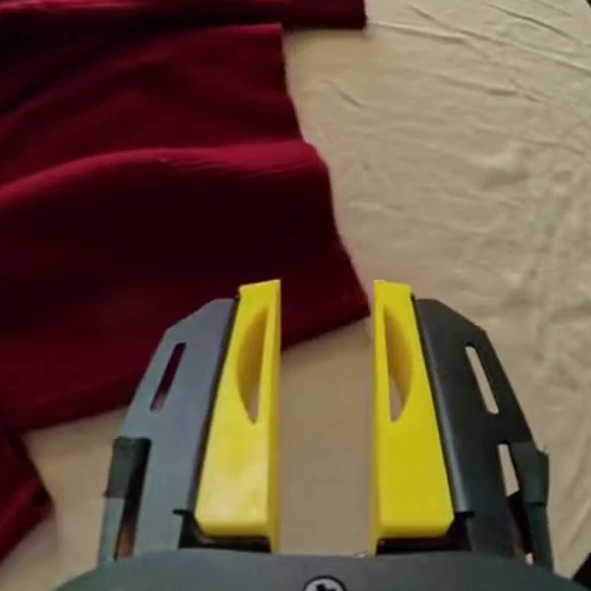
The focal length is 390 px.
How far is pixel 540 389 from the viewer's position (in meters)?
0.19

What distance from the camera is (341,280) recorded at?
206 millimetres

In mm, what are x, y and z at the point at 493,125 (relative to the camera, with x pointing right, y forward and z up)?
(144, 251, 125)

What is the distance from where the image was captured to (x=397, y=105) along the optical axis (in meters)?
0.26

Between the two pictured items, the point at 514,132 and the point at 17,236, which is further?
the point at 514,132

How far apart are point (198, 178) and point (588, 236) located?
0.25 meters

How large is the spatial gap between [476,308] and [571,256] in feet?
0.27

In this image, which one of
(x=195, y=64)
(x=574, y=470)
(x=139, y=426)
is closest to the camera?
(x=139, y=426)

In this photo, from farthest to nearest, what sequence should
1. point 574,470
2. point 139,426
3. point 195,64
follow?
point 195,64
point 574,470
point 139,426

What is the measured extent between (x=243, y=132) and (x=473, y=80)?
0.19m

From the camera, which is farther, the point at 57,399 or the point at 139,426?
the point at 57,399

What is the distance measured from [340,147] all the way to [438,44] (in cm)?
15.4

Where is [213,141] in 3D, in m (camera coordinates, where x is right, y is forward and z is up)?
(-0.051, 0.231, 0.095)

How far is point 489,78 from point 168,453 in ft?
1.11

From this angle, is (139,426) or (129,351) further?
(129,351)

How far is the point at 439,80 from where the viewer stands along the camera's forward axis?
0.27 metres

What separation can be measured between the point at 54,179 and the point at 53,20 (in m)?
0.16

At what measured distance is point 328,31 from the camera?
28.7 cm

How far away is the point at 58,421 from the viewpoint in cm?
18.3

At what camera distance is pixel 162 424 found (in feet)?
0.25

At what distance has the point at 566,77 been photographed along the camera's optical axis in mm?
275

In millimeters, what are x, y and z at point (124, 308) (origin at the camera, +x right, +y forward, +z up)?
(-89, 195, -7)

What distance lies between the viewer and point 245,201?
197 mm
